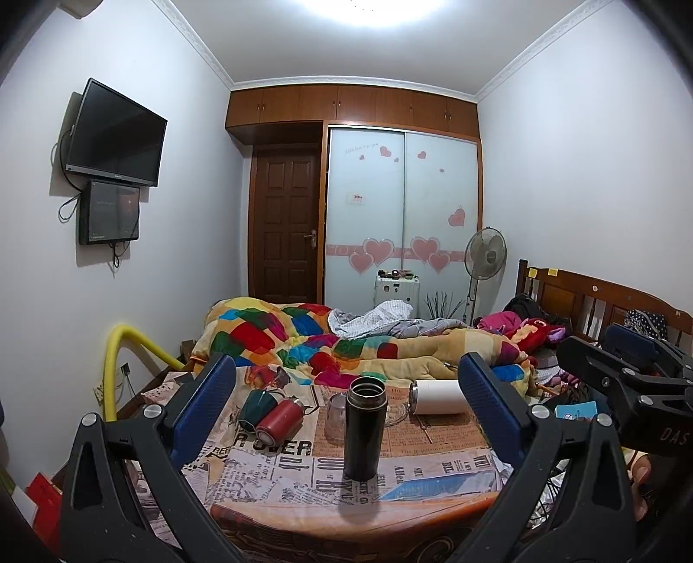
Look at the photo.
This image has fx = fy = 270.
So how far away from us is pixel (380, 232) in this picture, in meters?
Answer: Maybe 2.395 meters.
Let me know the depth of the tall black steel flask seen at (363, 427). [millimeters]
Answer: Close to 346 millimeters.
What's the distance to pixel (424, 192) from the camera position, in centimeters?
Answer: Somewhere near 232.4 centimeters.
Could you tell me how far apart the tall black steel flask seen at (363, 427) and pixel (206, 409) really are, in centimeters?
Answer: It comes to 31.5 centimeters.
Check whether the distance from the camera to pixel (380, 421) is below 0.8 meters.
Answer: Yes
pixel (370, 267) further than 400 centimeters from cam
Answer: No
